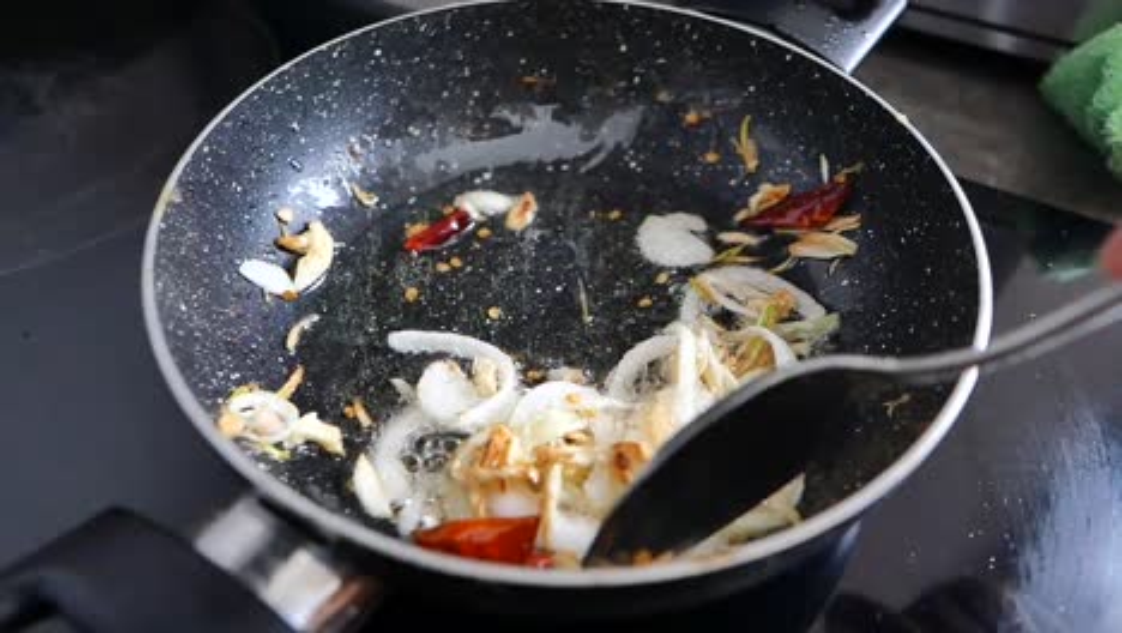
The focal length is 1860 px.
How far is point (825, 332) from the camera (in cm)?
56.4
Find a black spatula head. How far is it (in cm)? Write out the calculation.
Pixel: (730, 461)
Edges: (586, 562), (864, 372)
Apparent size = sqrt((864 - 586)^2 + (562 - 372)^2) = 337 px
Actual size ≈ 8.4 cm
Depth = focal length * actual size / apparent size = 1860 * 8.4 / 337 = 46.4 cm
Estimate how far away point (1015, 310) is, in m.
0.588
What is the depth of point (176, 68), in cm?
69.8
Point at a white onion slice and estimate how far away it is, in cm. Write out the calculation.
Pixel: (466, 351)
Edges: (394, 332), (509, 406)
Apparent size = sqrt((509 - 394)^2 + (406 - 332)^2) = 137 px
Actual size ≈ 4.1 cm
Depth = focal length * actual size / apparent size = 1860 * 4.1 / 137 = 55.7 cm
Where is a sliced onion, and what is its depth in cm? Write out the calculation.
Pixel: (756, 288)
Edges: (701, 276), (823, 308)
Apparent size = sqrt((823 - 701)^2 + (308 - 276)^2) = 126 px
Actual size ≈ 3.9 cm
Depth = focal length * actual size / apparent size = 1860 * 3.9 / 126 = 57.6 cm
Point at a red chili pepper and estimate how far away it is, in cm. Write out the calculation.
Pixel: (483, 538)
Edges: (413, 538), (533, 540)
Apparent size = sqrt((533 - 413)^2 + (540 - 538)^2) = 120 px
Actual size ≈ 3.1 cm
Depth = focal length * actual size / apparent size = 1860 * 3.1 / 120 = 48.0 cm
